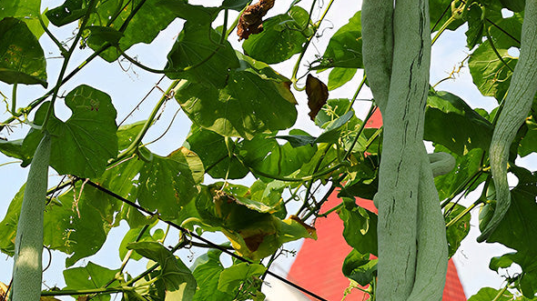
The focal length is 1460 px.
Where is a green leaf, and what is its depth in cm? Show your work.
Pixel: (239, 105)
Opposite edges: (177, 101), (296, 107)
Apparent size = sqrt((296 - 177)**2 + (107 - 101)**2) = 119 px
Physical size ~ 14.9 cm
Distance from the camera = focal length * physical size / apparent size = 1460 * 14.9 / 119 = 182.8 cm
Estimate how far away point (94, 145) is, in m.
1.67
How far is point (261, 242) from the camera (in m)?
1.97
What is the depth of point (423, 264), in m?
1.05
